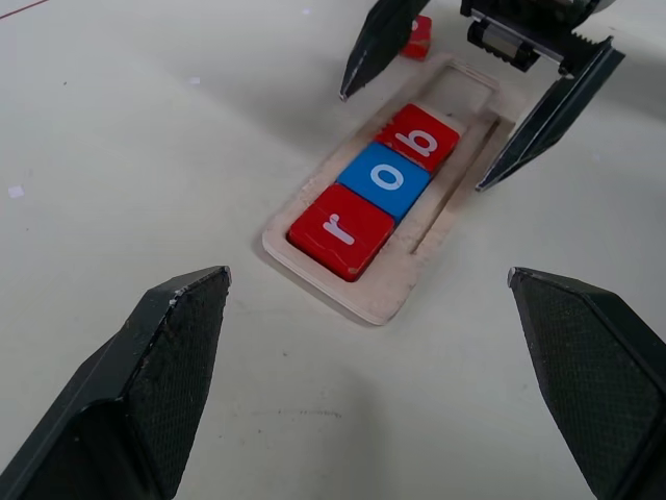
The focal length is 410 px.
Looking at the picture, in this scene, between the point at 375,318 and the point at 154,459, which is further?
the point at 375,318

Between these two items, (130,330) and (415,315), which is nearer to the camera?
(130,330)

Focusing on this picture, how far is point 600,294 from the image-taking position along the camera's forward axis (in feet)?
0.244

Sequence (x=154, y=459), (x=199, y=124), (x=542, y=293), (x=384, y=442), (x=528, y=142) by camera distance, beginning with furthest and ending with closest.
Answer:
1. (x=199, y=124)
2. (x=528, y=142)
3. (x=384, y=442)
4. (x=542, y=293)
5. (x=154, y=459)

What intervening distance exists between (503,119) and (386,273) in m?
0.119

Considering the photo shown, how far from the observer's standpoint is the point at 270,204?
0.172 metres

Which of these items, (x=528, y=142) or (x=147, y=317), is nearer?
(x=147, y=317)

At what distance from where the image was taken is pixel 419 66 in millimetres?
234

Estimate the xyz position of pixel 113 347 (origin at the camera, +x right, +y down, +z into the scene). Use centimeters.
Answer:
(-3.4, 1.5, 6.4)

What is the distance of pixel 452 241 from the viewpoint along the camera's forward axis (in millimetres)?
172

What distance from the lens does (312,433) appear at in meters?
0.127

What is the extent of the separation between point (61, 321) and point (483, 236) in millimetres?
162

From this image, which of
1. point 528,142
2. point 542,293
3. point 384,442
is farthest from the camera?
point 528,142

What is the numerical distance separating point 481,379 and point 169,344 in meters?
0.112

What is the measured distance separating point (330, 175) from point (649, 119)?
0.191 meters

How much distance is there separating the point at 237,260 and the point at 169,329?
0.088 m

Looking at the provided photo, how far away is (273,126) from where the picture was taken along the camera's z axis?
0.643ft

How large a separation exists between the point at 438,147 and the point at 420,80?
57mm

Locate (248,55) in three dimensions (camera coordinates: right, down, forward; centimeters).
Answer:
(-4.6, -10.6, 22.0)

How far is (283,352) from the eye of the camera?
0.139 m

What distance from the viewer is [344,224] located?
159 millimetres

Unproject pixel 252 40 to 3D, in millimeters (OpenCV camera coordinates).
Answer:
(-45, -118, 226)

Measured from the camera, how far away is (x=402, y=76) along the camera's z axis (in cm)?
22.8
